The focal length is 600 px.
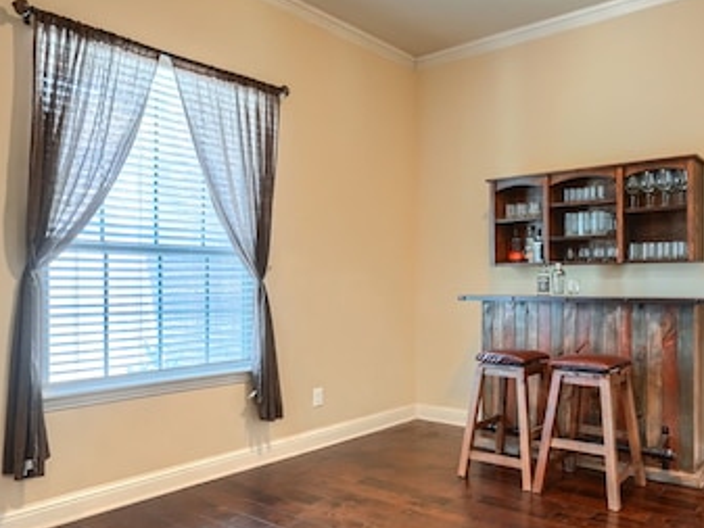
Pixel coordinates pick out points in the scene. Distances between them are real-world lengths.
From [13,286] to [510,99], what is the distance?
307cm

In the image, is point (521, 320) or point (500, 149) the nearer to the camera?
point (521, 320)

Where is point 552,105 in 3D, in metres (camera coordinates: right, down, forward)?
(1.35, -1.06, 3.89)

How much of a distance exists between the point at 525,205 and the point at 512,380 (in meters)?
1.18

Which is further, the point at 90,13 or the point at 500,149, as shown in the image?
the point at 500,149

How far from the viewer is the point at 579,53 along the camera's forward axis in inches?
148

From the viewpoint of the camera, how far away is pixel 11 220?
2800 millimetres

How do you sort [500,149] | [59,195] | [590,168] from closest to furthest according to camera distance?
[59,195] < [590,168] < [500,149]

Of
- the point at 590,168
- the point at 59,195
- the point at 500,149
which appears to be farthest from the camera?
the point at 500,149

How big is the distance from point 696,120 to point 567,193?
0.85 metres

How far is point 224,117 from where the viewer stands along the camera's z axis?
11.3 feet

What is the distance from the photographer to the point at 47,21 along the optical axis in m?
2.85

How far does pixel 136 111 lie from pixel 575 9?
2614 millimetres

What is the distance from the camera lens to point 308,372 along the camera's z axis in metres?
3.87

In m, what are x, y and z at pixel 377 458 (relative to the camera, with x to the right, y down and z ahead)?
(0.17, 1.17, 3.60)

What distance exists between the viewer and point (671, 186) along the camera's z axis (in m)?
3.16

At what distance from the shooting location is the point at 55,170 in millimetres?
2824

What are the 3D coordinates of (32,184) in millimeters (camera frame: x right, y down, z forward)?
(-1263, -315, 2769)

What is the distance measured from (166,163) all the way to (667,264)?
2797mm

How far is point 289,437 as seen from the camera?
3.75 metres

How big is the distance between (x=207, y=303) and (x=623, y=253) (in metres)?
2.34

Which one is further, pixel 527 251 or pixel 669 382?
pixel 527 251

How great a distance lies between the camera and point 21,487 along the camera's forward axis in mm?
2785
